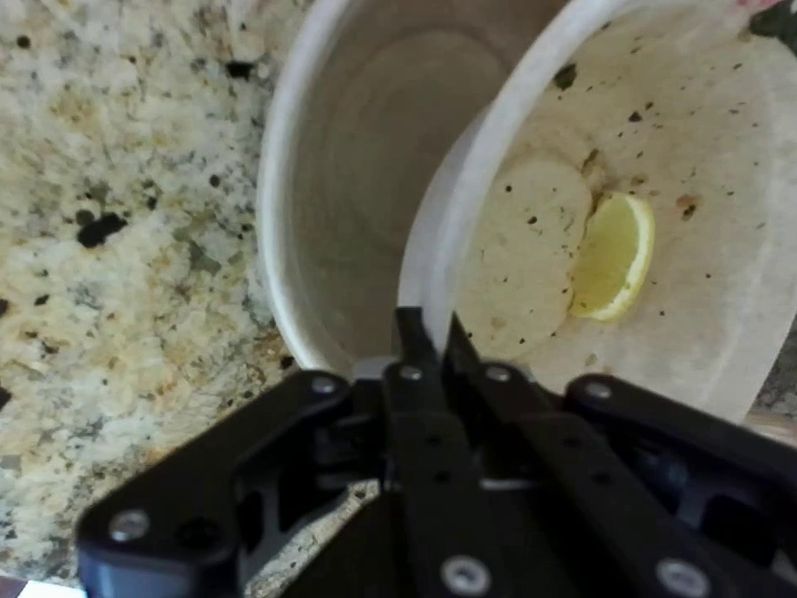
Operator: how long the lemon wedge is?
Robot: 5.3 cm.
